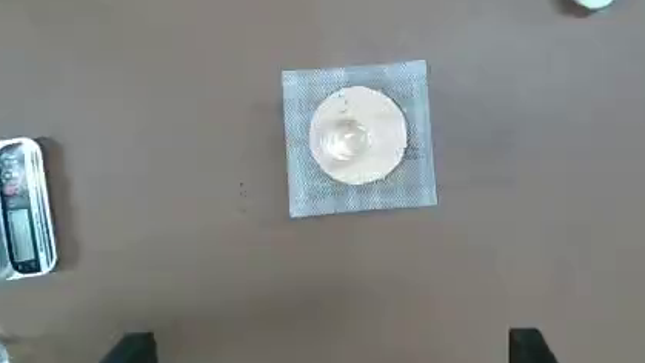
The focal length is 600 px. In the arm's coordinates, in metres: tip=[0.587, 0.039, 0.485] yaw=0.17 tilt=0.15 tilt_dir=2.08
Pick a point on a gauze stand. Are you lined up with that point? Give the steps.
Gauze stand: at (359, 137)
Spot straight below the gripper: (385, 201)
Offset right in the image ≈ -0.021 m
Offset up in the image ≈ 0.055 m
Image right, in the arm's axes = (cos(yaw), sin(yaw)) = (cos(0.17), sin(0.17)) = (0.986, 0.169)
Image up, in the arm's axes = (-sin(yaw), cos(yaw)) = (-0.169, 0.986)
Move = offset right · image right + offset up · image up = -0.021 · (0.986, 0.169) + 0.055 · (-0.169, 0.986) = (-0.030, 0.051) m
Target = tip + move = (0.587, 0.039) + (-0.030, 0.051) = (0.557, 0.090) m
Length of the move = √((-0.030)² + 0.051²) = 0.059 m
Lined up (within 0.02 m)? 0.059 ≥ 0.02, so no
